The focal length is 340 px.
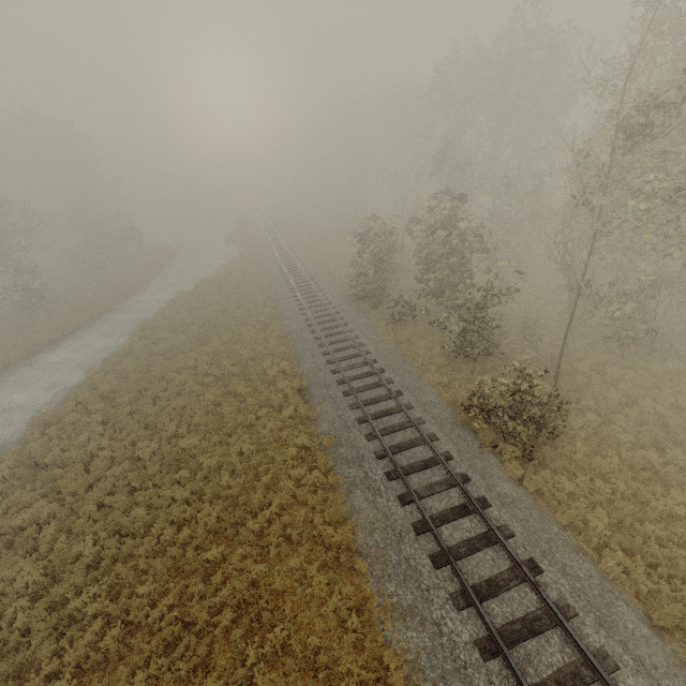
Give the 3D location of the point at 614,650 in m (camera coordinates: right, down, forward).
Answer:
(5.80, 6.55, 7.32)

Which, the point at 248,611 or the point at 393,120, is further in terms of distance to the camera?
the point at 393,120

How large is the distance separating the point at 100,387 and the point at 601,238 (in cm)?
2775

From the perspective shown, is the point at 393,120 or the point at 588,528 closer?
the point at 588,528

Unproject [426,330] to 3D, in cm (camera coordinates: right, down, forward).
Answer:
(517, -77, 2134)

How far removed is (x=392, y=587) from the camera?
29.3ft

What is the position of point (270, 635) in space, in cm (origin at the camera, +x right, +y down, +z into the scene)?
(-175, 705, 827)

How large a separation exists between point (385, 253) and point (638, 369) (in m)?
16.0

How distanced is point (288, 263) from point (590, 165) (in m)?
28.2

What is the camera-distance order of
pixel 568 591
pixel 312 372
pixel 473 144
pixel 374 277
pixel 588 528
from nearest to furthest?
pixel 568 591
pixel 588 528
pixel 312 372
pixel 374 277
pixel 473 144

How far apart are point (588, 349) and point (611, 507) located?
9288 millimetres

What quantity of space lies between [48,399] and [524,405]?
80.7 ft

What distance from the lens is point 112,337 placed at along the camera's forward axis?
26.5m

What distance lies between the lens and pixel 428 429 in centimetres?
1345

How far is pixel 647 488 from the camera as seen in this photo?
1061 centimetres

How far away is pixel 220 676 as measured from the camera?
817cm

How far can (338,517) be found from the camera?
11188 mm

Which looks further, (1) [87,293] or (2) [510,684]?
(1) [87,293]

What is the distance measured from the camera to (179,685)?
8.12m

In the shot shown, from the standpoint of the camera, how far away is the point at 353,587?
9141 millimetres

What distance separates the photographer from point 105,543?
11.5 m

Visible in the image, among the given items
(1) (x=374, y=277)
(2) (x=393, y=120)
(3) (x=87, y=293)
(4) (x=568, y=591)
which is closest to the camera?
(4) (x=568, y=591)
